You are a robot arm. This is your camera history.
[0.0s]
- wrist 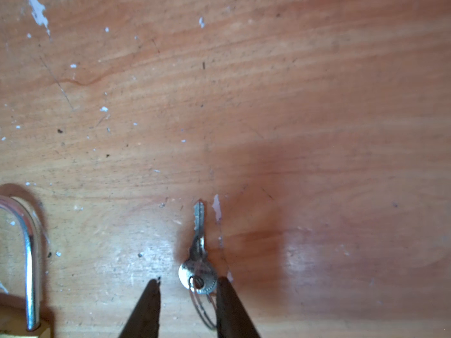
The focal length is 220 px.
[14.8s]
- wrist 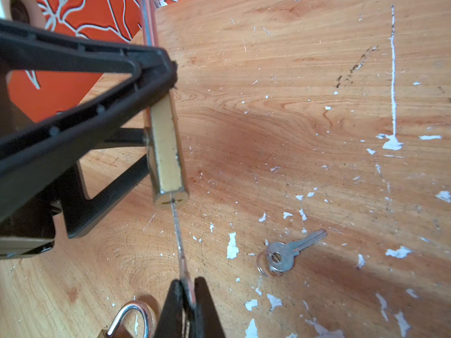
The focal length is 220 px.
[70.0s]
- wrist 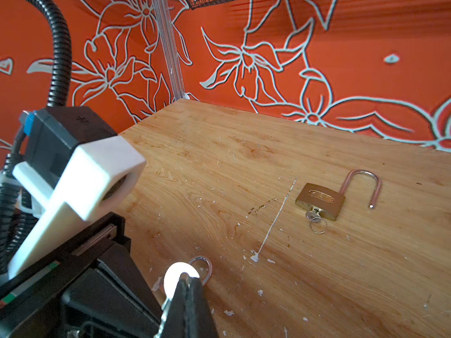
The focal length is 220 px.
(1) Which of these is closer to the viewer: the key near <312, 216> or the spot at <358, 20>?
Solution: The key near <312, 216>.
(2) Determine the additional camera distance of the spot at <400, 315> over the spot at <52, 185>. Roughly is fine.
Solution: 172 millimetres.
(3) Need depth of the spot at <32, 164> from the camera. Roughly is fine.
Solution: 89 millimetres.
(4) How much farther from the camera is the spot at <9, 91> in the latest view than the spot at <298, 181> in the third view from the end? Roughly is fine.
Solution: 348 millimetres.
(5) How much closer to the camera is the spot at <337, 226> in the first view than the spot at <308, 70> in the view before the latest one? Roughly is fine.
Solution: 150 millimetres.
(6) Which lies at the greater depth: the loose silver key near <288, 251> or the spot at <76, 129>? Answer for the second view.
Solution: The loose silver key near <288, 251>.
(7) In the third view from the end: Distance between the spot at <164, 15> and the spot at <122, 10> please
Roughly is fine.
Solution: 22 millimetres.
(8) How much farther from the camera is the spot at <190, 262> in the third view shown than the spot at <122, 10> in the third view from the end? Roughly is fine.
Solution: 214 millimetres.
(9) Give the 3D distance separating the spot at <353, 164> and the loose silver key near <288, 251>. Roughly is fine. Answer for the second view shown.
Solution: 82 millimetres.
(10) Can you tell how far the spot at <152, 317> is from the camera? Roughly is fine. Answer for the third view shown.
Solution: 118 millimetres.
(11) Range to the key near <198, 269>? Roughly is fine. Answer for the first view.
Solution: 110 millimetres.
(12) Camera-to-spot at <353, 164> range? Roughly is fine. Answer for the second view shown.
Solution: 188 millimetres.
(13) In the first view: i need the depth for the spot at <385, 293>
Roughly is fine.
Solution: 111 millimetres.
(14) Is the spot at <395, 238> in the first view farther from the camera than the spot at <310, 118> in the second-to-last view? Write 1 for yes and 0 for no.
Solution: 0
